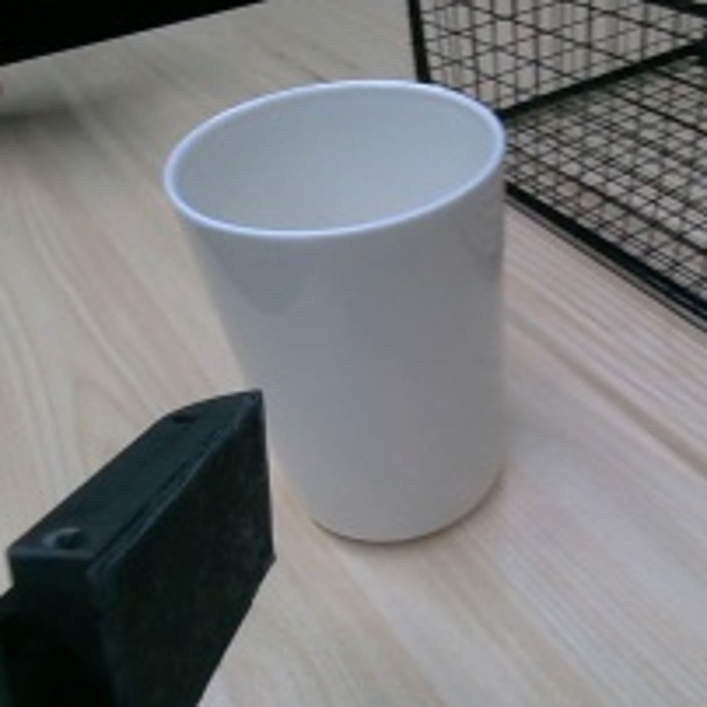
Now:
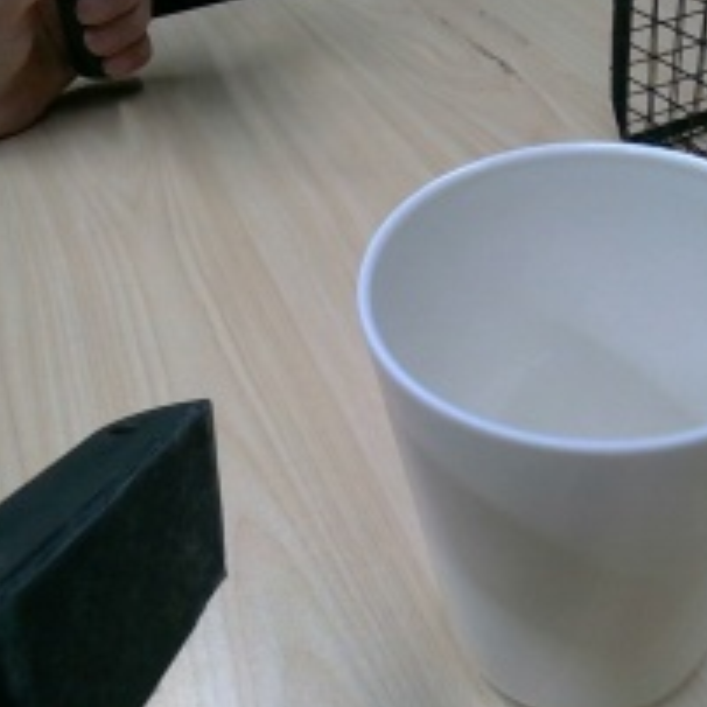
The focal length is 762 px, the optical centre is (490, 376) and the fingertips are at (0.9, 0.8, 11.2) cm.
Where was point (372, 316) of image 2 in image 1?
[190, 208]
